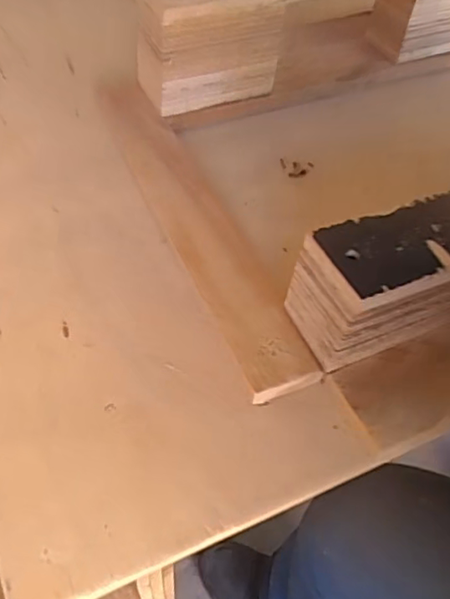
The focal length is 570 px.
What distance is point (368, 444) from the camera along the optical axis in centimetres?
36.1

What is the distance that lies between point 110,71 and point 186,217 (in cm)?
21.0

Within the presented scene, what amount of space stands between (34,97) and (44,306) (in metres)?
0.247

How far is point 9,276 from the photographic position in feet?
1.388

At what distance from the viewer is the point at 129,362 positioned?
0.391m

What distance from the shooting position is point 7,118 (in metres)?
0.525

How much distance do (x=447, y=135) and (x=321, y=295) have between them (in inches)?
13.07

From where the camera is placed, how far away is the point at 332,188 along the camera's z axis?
53.1cm

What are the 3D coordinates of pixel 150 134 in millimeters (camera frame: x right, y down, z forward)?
(-69, -150, 517)

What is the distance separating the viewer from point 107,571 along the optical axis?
30.9 cm

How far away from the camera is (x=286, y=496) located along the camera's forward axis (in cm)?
34.6

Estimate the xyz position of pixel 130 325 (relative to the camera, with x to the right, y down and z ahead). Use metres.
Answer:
(-0.070, 0.018, 0.412)

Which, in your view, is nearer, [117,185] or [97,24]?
[117,185]

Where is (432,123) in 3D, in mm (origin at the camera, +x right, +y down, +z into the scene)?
(215, -186, 607)

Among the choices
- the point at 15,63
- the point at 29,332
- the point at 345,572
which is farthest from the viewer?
the point at 15,63

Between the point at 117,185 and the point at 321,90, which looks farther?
the point at 321,90

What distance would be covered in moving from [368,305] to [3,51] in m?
0.483

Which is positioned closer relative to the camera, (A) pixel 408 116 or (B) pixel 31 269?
(B) pixel 31 269

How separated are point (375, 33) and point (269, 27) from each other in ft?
0.569

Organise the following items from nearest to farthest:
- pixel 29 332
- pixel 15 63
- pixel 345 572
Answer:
pixel 29 332 < pixel 345 572 < pixel 15 63

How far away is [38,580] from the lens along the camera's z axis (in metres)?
0.301

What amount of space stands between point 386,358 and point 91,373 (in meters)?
0.200

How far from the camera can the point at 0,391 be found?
366 mm
